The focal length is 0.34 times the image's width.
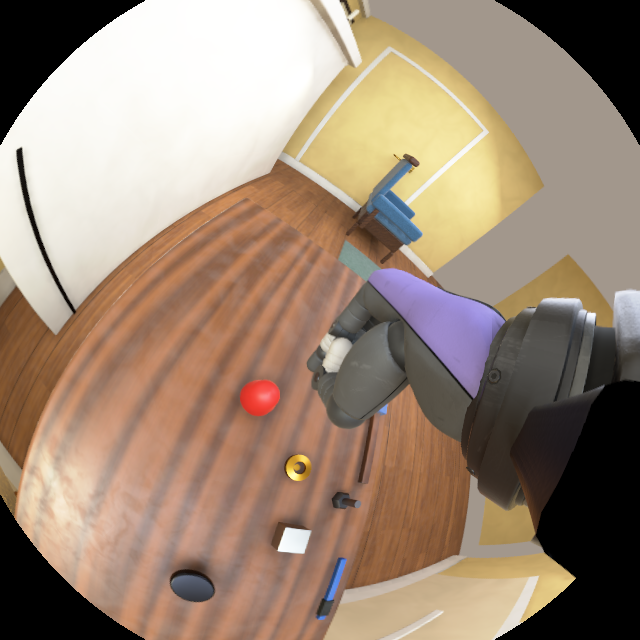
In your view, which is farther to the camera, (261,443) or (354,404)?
(261,443)

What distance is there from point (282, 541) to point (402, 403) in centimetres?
181.1

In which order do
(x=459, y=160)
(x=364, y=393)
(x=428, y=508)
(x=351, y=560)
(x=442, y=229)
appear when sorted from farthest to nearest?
(x=442, y=229) → (x=459, y=160) → (x=428, y=508) → (x=351, y=560) → (x=364, y=393)

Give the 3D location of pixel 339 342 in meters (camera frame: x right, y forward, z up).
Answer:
(0.012, 0.135, -0.014)

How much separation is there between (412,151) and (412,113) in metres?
0.62

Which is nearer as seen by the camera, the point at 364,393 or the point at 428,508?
the point at 364,393

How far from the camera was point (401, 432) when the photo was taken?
1.59m

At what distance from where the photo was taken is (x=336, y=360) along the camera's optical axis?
0.13m

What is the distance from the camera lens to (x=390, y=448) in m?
1.45

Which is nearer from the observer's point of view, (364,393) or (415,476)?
(364,393)

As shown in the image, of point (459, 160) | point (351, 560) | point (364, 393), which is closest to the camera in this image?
point (364, 393)

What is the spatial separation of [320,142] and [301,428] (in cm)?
367.2

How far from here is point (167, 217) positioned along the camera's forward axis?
1.17 m

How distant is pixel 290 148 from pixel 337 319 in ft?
12.48

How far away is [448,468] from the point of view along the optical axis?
1.71 metres

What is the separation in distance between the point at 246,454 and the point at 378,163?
3.63m

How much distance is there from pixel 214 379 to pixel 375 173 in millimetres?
3558

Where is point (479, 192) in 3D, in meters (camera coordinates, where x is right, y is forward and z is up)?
(2.518, 2.404, 2.012)

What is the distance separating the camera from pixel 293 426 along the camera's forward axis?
12.75 inches

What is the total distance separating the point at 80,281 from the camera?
63.1 centimetres

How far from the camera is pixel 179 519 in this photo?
15.7 centimetres

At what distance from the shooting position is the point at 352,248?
2.53 meters

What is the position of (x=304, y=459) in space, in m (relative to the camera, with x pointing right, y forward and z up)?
(-0.024, 0.295, -0.218)
